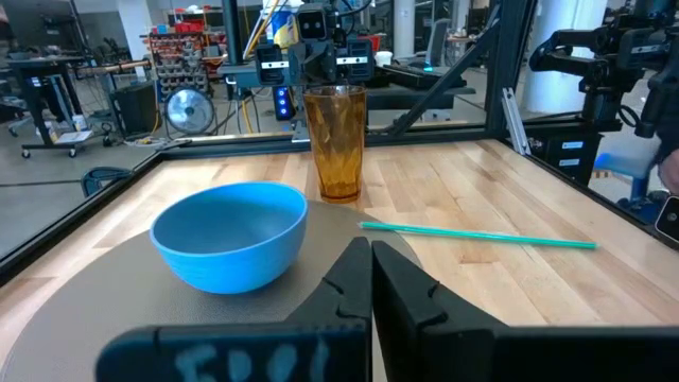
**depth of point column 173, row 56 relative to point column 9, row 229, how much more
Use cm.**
Approximately 157 centimeters.

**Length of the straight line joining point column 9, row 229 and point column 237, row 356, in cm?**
Looks like 280 centimeters.

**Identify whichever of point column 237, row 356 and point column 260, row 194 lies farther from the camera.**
Point column 260, row 194, I'd say.

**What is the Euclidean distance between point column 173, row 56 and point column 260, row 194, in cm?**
I get 389 centimeters.

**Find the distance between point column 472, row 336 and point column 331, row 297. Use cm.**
Around 3 centimeters, point to point.

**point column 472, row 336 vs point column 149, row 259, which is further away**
point column 149, row 259

